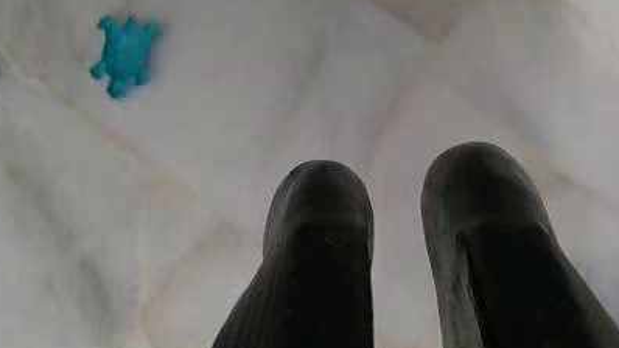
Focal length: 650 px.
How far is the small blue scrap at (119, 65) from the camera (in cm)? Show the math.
Real size ≈ 9.3 cm
Opposite edges: (112, 96), (132, 18)
Apparent size = √((132 - 112)² + (96 - 18)²) = 81 px
Depth = focal length × real size / apparent size = 650 × 9.3 / 81 = 74.6 cm
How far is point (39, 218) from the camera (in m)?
0.714
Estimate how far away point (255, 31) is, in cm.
72.5
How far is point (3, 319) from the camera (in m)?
0.703
